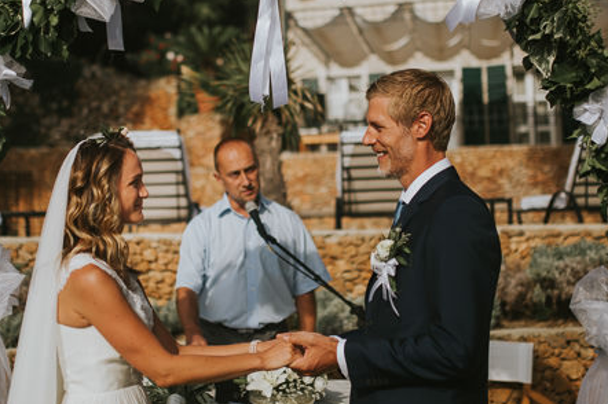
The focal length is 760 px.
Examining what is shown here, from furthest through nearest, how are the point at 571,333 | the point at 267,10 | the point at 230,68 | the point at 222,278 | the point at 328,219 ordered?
the point at 328,219, the point at 230,68, the point at 571,333, the point at 222,278, the point at 267,10

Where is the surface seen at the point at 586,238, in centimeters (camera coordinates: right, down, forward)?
(302, 38, 836)

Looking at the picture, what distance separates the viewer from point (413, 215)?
2.82 meters

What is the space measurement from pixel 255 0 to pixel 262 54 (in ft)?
63.6

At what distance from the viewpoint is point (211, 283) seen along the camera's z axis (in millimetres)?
4901

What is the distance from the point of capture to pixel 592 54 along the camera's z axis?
147 inches

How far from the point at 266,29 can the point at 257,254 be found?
1.81m

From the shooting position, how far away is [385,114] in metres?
2.83

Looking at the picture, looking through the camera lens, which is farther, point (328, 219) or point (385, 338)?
point (328, 219)

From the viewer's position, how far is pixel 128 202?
10.3 feet

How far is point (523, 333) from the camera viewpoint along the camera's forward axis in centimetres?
638

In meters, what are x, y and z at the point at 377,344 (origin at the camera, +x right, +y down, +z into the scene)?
(0.25, 0.48, 2.64)

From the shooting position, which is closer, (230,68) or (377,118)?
(377,118)

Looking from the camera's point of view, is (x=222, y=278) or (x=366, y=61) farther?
(x=366, y=61)

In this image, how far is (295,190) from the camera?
1285 cm

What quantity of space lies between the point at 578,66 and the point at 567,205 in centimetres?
599

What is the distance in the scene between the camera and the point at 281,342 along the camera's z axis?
3117 millimetres

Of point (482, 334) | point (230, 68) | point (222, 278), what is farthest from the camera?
point (230, 68)

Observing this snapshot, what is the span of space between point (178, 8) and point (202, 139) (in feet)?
25.1

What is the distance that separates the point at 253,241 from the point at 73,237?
1964 mm

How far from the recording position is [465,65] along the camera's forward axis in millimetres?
17070

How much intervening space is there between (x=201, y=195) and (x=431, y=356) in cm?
1061

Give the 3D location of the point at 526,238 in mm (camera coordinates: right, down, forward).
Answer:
(2385, 386, 8373)
